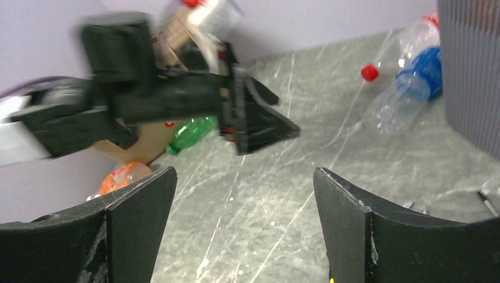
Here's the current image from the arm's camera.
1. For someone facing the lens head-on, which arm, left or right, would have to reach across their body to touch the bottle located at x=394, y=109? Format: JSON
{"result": "right"}
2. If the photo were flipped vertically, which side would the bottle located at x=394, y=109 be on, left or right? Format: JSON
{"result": "right"}
